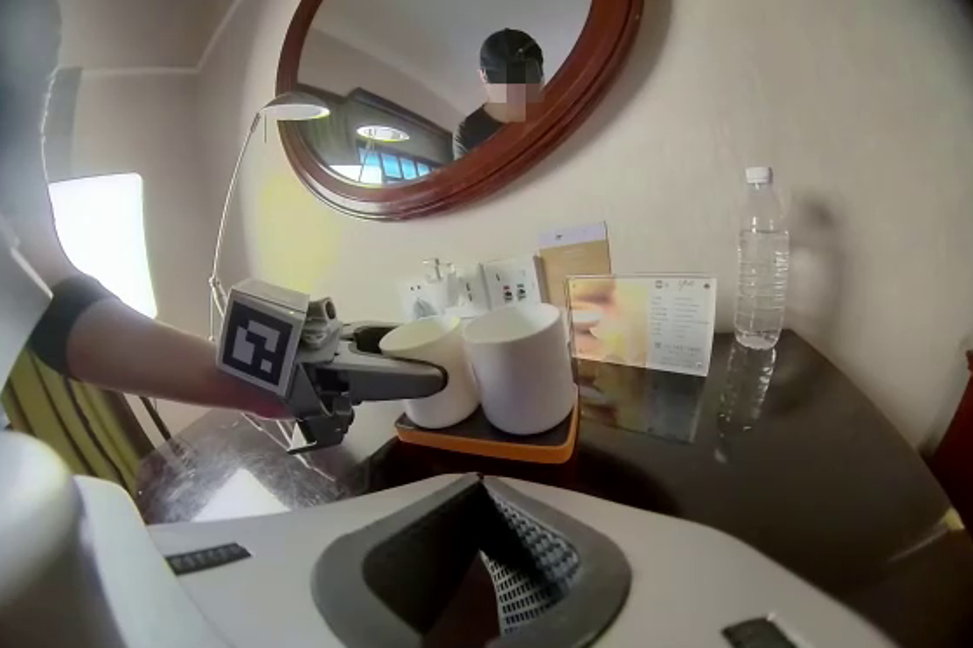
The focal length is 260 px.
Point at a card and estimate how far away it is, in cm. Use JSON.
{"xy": [625, 321], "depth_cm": 28.5}
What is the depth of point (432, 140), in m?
0.354
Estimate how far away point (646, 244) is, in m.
0.316
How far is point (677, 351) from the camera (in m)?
0.253
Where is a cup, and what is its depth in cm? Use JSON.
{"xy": [517, 349], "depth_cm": 17.6}
